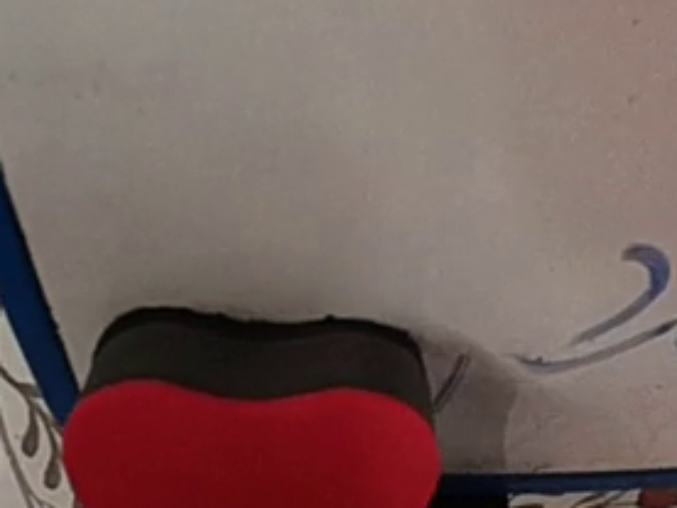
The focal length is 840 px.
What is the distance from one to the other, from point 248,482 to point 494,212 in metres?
0.04

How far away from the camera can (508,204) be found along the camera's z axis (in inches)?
3.18

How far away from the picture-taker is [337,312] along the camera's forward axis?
0.09 meters

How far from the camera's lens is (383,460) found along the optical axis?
0.274 ft

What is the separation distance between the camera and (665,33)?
2.64 inches

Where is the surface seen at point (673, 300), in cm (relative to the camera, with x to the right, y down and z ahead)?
(3.9, 0.6, 9.2)

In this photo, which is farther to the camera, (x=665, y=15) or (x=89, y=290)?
(x=89, y=290)

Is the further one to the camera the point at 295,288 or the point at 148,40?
the point at 295,288

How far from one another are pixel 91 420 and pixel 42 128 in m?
0.03

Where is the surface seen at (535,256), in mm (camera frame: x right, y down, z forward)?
(21, 1, 86)

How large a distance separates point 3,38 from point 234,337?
1.52 inches

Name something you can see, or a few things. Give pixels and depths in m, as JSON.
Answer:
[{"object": "red eraser", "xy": [248, 472], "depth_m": 0.083}]

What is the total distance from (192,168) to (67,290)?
23mm

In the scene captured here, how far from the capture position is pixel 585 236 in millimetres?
84

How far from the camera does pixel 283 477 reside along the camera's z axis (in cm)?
8.4

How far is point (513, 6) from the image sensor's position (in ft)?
0.21

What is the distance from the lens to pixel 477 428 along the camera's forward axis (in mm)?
110
